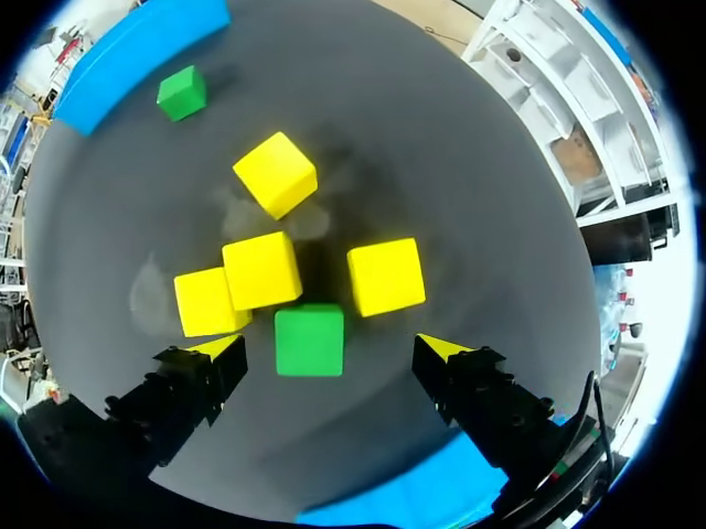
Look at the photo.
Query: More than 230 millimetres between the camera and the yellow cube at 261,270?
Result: no
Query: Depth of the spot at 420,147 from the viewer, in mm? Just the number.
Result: 133
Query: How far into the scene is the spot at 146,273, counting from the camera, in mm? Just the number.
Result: 119
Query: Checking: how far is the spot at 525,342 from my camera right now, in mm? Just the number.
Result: 129
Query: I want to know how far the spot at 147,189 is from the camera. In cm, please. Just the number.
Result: 12.3
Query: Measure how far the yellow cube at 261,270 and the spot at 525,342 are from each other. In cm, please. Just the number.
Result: 19.1
